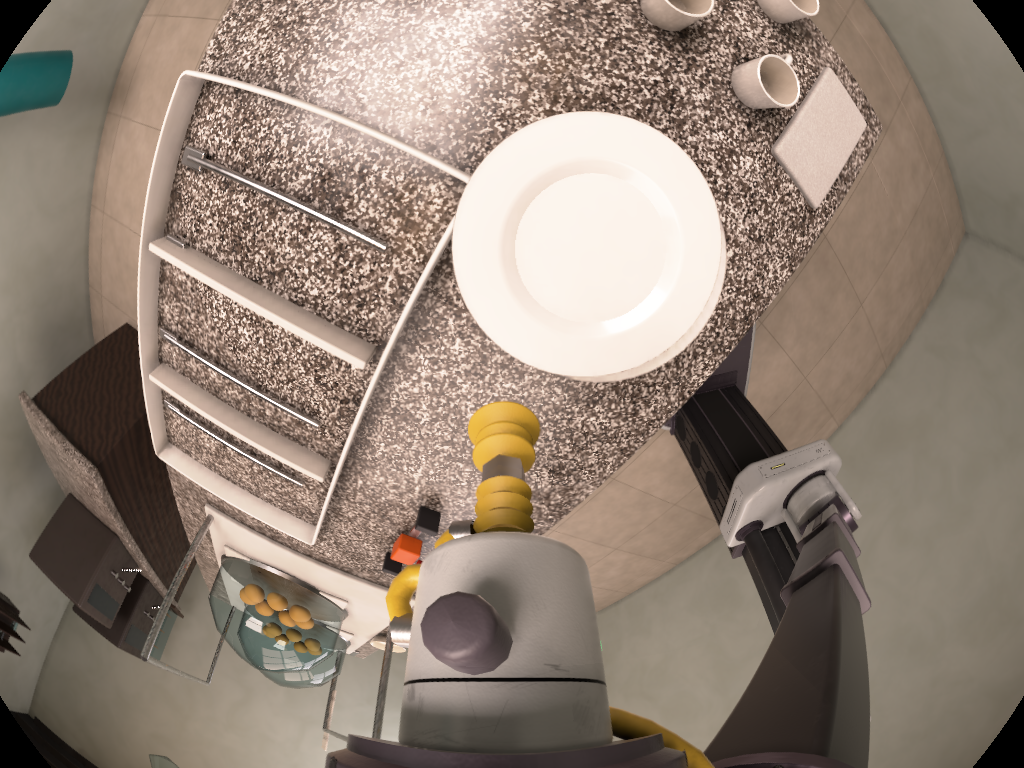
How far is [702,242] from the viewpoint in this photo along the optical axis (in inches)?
11.64

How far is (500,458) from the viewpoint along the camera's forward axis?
0.103m

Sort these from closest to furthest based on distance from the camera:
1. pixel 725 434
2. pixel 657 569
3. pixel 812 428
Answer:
pixel 725 434, pixel 812 428, pixel 657 569

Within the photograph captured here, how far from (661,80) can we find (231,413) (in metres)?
0.986

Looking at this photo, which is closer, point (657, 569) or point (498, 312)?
point (498, 312)

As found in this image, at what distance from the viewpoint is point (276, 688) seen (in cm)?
208.4

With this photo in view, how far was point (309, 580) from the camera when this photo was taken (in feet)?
3.333

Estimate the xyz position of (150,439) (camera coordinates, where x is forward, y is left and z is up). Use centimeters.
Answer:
(127.7, 201.9, -31.0)

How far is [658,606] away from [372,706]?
3078 millimetres

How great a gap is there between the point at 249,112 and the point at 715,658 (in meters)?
3.488

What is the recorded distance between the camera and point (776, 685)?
9.5cm

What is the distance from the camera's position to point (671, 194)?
0.274 meters

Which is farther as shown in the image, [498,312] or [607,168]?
[498,312]

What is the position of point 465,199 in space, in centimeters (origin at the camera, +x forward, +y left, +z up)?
(27.8, 3.9, 15.6)

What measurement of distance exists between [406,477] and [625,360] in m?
0.550

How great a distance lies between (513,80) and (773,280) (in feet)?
1.713

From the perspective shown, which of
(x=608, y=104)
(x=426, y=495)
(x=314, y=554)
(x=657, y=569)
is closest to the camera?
(x=608, y=104)

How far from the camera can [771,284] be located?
502 mm

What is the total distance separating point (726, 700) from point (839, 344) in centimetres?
253.7

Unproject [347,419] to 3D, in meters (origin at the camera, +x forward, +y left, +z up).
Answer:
(0.646, 0.317, -0.068)

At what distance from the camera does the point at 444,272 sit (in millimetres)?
501

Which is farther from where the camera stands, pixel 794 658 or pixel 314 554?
pixel 314 554

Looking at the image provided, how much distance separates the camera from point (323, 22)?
274mm
